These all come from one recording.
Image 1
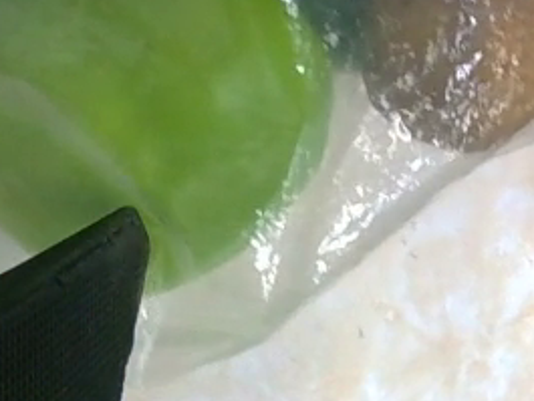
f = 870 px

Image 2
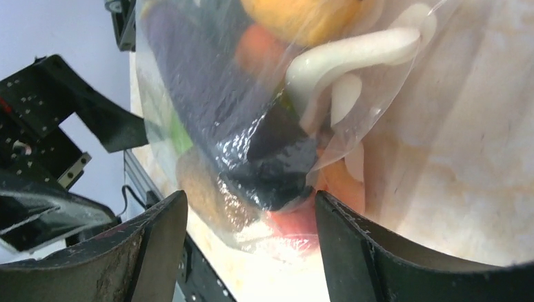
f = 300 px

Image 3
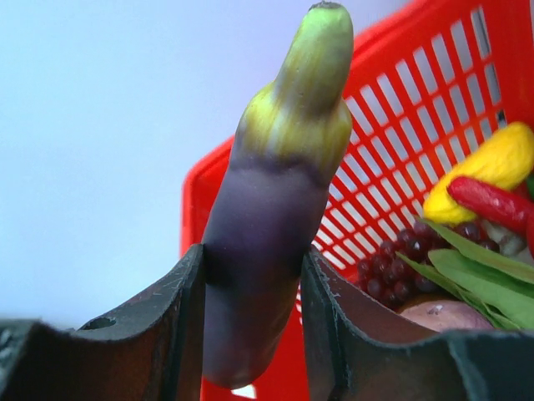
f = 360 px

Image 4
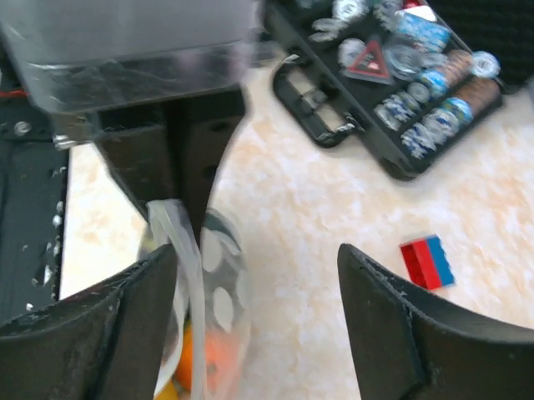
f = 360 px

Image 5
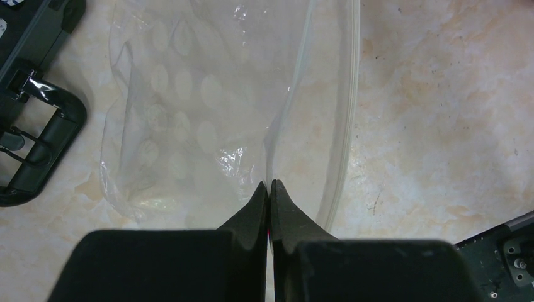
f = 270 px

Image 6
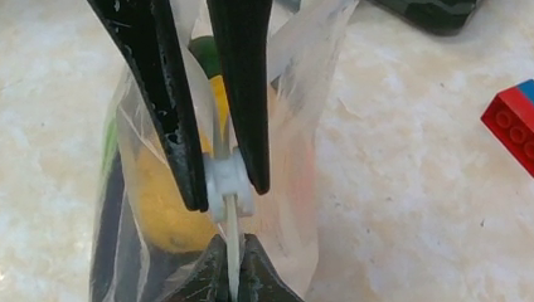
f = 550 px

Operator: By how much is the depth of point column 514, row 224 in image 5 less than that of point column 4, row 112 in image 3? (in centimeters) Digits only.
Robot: 6.2
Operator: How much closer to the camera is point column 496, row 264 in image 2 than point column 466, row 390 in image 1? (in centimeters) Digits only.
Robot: 17.0
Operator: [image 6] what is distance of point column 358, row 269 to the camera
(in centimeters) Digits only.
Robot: 36.0
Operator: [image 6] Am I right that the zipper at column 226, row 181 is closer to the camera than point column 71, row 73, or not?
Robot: Yes
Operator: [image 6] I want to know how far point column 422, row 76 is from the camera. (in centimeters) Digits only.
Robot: 46.9
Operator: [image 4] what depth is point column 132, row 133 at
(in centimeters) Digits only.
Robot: 10.7
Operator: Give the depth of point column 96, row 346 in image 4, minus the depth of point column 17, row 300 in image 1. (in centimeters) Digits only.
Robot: -2.9
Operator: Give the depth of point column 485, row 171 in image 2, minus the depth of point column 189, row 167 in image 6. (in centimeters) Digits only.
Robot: 3.4
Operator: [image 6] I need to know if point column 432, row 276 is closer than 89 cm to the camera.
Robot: Yes
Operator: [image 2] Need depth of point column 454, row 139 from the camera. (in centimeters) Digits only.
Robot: 15.2
